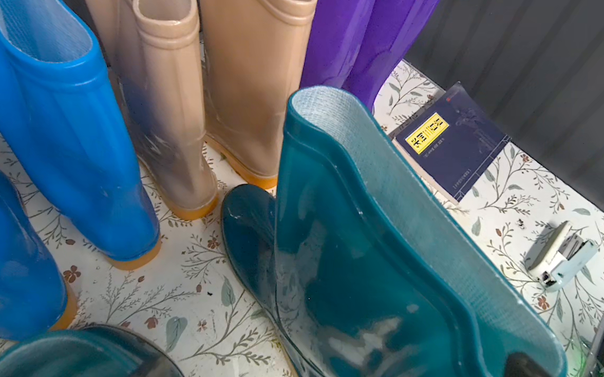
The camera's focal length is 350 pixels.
Prompt: Relative to the camera, is the point at column 334, row 51 nearer than the point at column 395, row 362? Answer yes or no.
Response: No

Prompt: depth from camera for the point at column 155, row 219
Use centimeters. No need to be exact. Don't use digits.
Response: Thirty-nine centimetres

Prompt: Order the point at column 156, row 235 and the point at column 457, row 60 by distance to the camera: which is closest?
Response: The point at column 156, row 235

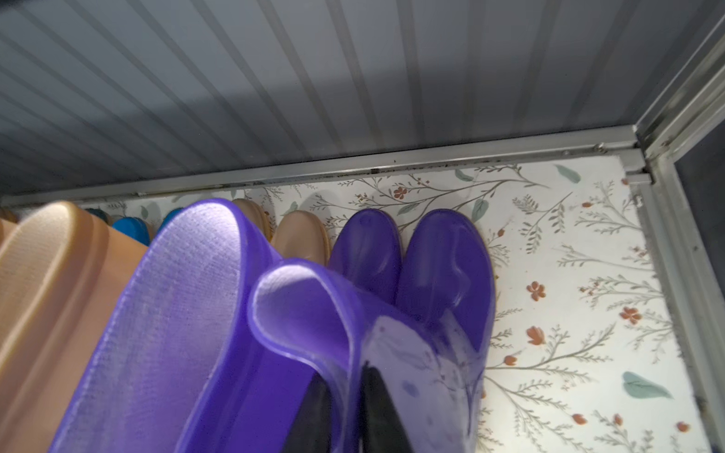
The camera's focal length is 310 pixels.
Prompt: Relative to the camera, is the point at column 662, row 249 nearer than the point at column 383, row 425? Answer yes or no.
Response: No

Prompt: depth from camera for the point at column 209, row 41
Use centimeters. No need to be exact. Don't use digits.
Response: Twenty-eight centimetres

Prompt: Order the point at column 667, row 29 and the point at column 1, row 101 by distance to the camera: which is closest?
Response: The point at column 667, row 29

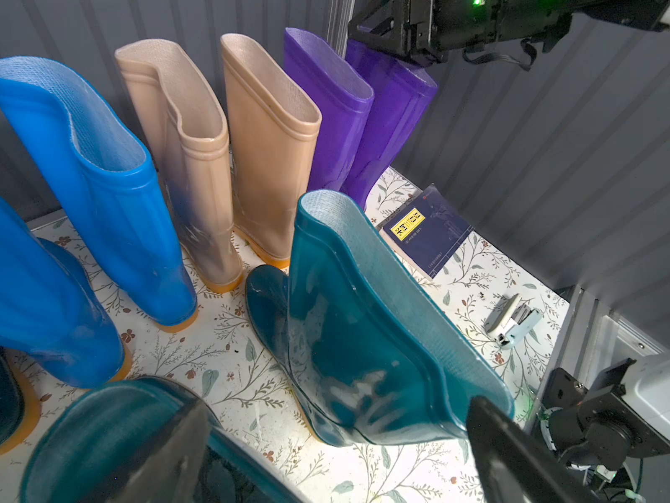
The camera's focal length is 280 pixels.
Prompt: Relative to the camera, is the point at column 526, row 239 nearer than the point at column 631, row 246? Answer yes or no.
Response: No

Prompt: depth from camera for the point at column 560, row 290
Use centimeters. No need to be exact. Don't use digits.
Response: Sixty-one centimetres

Prompt: Order the point at column 478, row 144 and the point at column 177, row 469 by distance to the camera: which is closest?
Response: The point at column 177, row 469

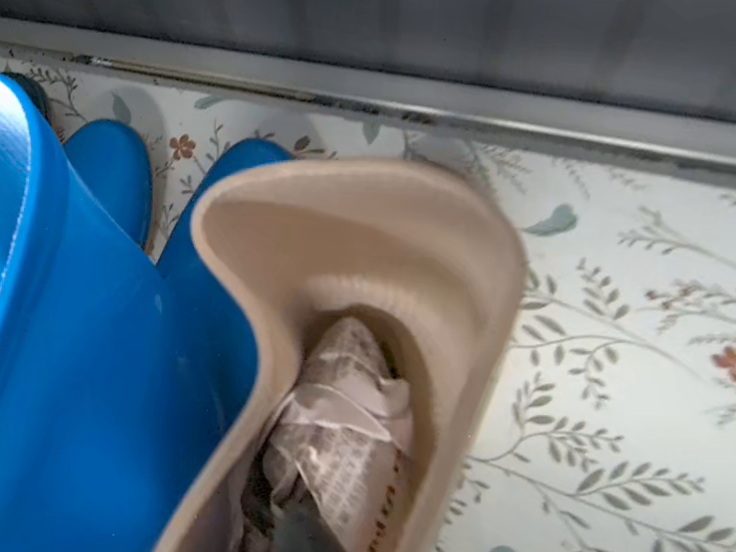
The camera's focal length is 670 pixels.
Prompt: Relative to the camera, is the point at column 590, row 258 nearer than the point at column 127, row 319? Answer yes or no.
Response: No

Prompt: depth from camera for the point at column 518, row 191
Use centimeters. No need to be exact. Don't use digits.
Response: Forty-two centimetres

Prompt: Order the point at column 223, row 88 and the point at column 111, row 550 by distance to the camera: which is closest?
Response: The point at column 111, row 550

